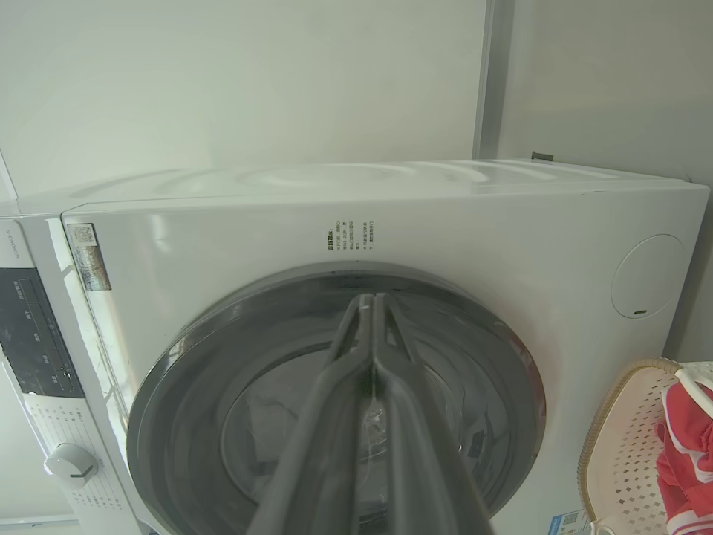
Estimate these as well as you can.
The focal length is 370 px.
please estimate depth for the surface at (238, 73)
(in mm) It's roughly 873mm from the lens.
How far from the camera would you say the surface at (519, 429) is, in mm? Approximately 444mm.
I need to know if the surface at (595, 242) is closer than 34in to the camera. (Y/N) Y
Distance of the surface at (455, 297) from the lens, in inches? 15.3in from the camera.
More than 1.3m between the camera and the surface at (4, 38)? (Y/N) N
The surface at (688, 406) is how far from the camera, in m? About 0.356m from the camera.
